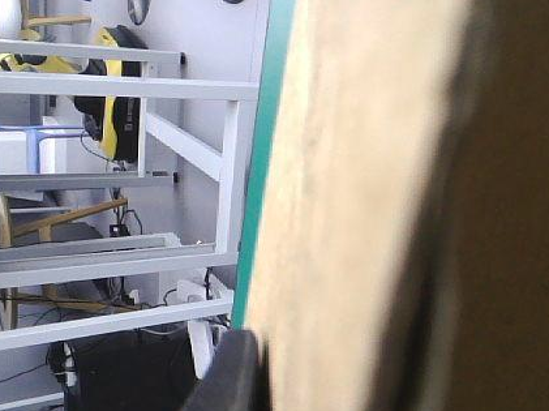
**Guess how far the point at (254, 30) is from the lens.
A) 3.9 feet B) 33.3 feet C) 8.0 feet D) 16.4 feet**
C) 8.0 feet

**Estimate how far from the lens the point at (183, 3) is.
A) 10.0 feet B) 4.5 feet**
A) 10.0 feet

**How far does the point at (185, 120) sit from the point at (254, 30)?
A) 1.3 feet B) 2.4 feet**
B) 2.4 feet

**So how far away from us is the point at (185, 120) in this picture?
A) 18.1 feet B) 10.0 feet**
B) 10.0 feet

**What's the range from the camera to the point at (37, 401)?
A) 8.7 feet B) 5.0 feet C) 2.8 feet D) 15.4 feet**
A) 8.7 feet

**Where along the depth axis is the point at (3, 86), counting from the camera?
A) 11.3 feet B) 5.8 feet**
B) 5.8 feet

